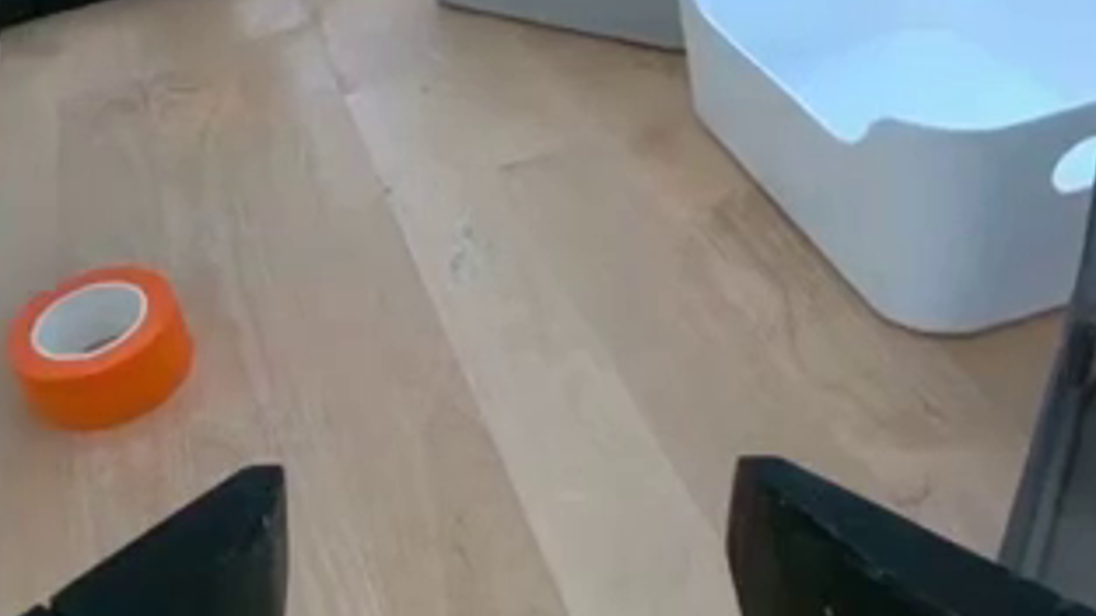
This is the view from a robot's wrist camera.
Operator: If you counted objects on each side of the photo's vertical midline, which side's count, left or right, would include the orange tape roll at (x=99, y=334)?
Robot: Left.
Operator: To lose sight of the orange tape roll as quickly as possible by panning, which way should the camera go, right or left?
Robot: Right.
